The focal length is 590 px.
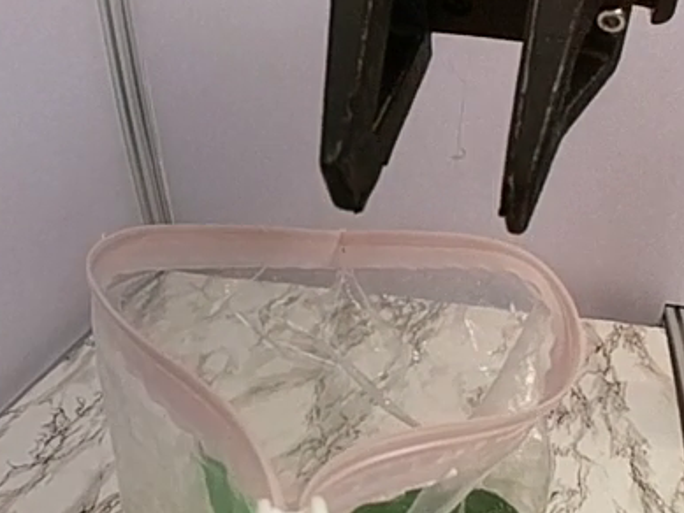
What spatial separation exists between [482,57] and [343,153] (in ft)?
1.959

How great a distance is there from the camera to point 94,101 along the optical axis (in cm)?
73.3

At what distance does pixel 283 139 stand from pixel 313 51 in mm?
125

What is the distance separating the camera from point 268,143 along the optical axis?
0.768m

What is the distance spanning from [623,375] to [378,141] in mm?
573

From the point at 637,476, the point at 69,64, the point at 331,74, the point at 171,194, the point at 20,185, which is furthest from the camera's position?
the point at 171,194

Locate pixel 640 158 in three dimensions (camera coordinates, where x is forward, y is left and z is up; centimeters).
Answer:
(62.3, -34.5, 11.5)

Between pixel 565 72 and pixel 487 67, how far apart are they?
0.592 m

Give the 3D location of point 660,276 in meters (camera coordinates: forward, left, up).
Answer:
(0.674, -0.400, -0.020)

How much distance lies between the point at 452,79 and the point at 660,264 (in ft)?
1.110

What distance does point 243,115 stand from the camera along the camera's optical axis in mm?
761

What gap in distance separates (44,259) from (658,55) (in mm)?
758

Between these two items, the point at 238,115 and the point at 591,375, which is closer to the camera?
the point at 591,375

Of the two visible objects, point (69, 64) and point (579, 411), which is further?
point (69, 64)

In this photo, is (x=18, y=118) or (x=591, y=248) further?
(x=591, y=248)

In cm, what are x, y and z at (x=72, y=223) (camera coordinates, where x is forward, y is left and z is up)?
(71.6, 34.8, 4.6)

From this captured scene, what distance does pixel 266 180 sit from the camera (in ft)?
2.604

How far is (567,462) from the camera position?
48.2 centimetres

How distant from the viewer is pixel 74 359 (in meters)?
0.677

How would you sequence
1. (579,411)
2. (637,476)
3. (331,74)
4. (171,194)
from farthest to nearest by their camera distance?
1. (171,194)
2. (579,411)
3. (637,476)
4. (331,74)

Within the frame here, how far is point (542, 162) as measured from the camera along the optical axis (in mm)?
90

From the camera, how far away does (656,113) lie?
1.952 feet

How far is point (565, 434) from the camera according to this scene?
513 mm
